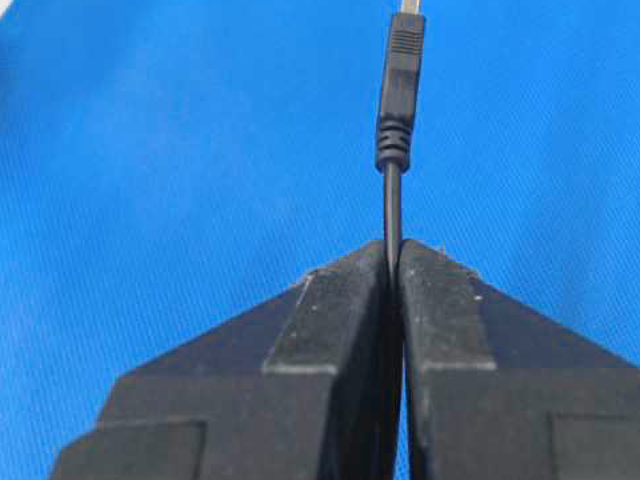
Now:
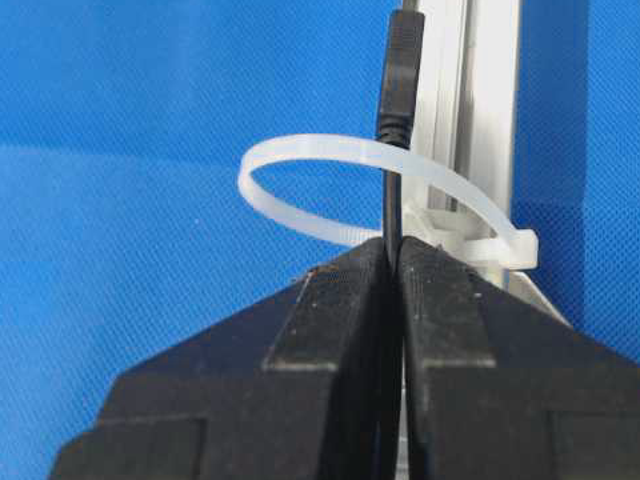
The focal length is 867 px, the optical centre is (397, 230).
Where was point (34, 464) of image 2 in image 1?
out of view
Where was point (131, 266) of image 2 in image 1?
out of view
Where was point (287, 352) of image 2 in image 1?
on the gripper
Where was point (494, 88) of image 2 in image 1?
out of view
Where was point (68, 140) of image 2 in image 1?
out of view
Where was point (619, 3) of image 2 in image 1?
out of view
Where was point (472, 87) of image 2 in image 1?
out of view
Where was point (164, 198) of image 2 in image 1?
out of view
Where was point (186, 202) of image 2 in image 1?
out of view
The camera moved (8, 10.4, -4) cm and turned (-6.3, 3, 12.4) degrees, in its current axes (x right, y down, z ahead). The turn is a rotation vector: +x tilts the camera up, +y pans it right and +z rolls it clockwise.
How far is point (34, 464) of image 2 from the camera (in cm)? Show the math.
Match in image 1: out of view, so can't triangulate
Depth ≈ 20.8 cm
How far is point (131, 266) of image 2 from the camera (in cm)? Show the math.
Match in image 1: out of view, so can't triangulate
Depth ≈ 22.6 cm
